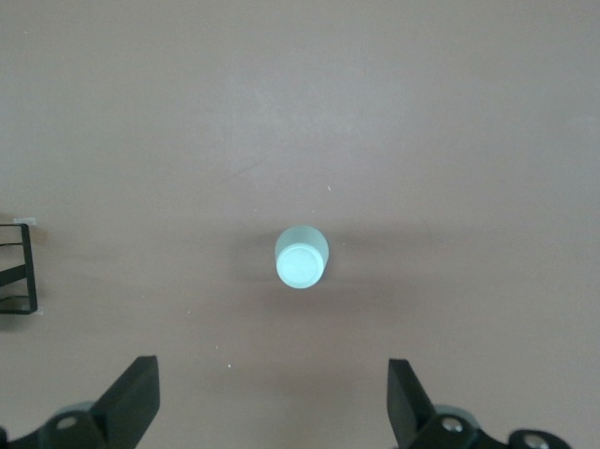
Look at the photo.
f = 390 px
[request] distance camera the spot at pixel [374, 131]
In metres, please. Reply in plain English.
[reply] The depth of the spot at pixel [374, 131] is 0.519m.
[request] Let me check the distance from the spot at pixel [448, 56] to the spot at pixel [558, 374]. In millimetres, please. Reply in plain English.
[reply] The distance separating the spot at pixel [448, 56] and the spot at pixel [558, 374] is roughly 478mm.
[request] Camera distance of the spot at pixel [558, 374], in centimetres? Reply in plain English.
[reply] The spot at pixel [558, 374] sits 55.9cm from the camera.
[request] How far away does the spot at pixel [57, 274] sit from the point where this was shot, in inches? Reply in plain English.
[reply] The range from the camera to the spot at pixel [57, 274] is 22.2in.
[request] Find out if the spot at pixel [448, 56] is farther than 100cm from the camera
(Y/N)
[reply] N.
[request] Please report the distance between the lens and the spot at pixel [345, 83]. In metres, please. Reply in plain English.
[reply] The spot at pixel [345, 83] lies at roughly 0.511m from the camera.
